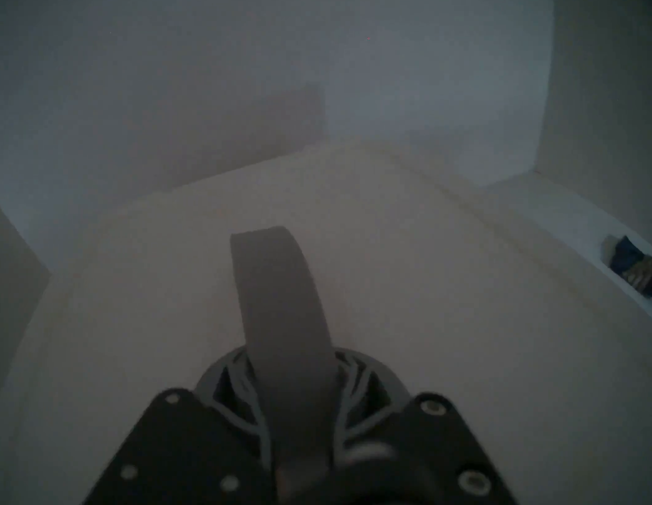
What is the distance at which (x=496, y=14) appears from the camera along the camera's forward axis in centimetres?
42.4

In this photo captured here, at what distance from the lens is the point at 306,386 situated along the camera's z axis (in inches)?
3.91

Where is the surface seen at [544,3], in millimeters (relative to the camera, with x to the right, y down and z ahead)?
(405, -452, 432)

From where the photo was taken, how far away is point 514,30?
0.451 metres

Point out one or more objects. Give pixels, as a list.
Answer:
- milky-white lid (423, 294)

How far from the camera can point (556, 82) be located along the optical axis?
520mm

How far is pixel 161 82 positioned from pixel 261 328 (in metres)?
0.373

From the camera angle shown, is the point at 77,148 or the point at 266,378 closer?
the point at 266,378

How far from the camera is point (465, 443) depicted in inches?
2.53

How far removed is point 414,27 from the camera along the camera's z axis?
0.401m

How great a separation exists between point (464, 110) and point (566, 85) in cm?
23.4

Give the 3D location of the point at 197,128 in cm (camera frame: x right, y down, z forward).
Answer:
(-16.9, -16.7, 38.0)

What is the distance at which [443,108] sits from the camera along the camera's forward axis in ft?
1.619

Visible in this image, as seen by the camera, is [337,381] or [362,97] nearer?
[337,381]

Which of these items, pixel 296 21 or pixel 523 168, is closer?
pixel 296 21

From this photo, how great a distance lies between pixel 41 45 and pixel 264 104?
289mm

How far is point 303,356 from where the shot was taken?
0.342ft

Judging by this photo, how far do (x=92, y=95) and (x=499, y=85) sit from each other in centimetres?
63.7
